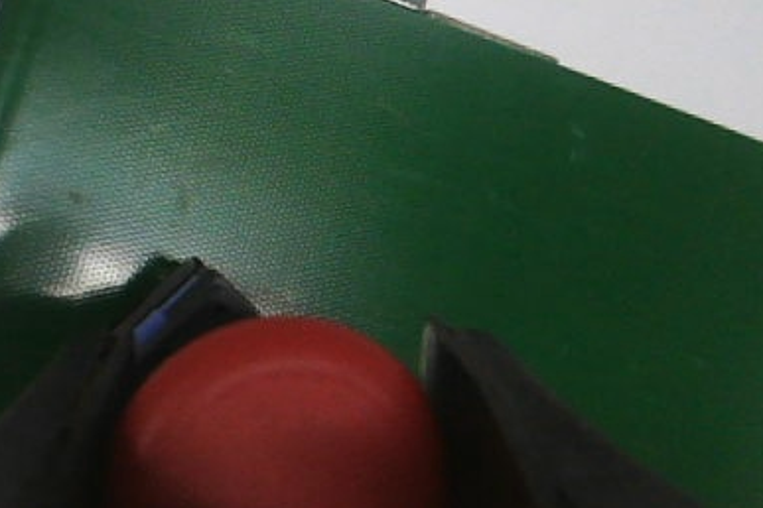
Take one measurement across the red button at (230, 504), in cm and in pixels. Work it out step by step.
Physical span ≈ 3.6 cm
Edges: (105, 504), (440, 504)
Apparent span = 440 − 105 = 335 px
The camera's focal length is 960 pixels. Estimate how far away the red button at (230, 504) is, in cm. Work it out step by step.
Depth = focal length × physical span / apparent span = 960 × 3.6 / 335 = 10.3 cm
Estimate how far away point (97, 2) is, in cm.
18.0
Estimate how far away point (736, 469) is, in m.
0.21
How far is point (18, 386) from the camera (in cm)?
17.1
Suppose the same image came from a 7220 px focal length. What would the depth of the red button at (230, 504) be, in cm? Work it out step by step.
Depth = focal length × physical span / apparent span = 7220 × 3.6 / 335 = 77.6 cm
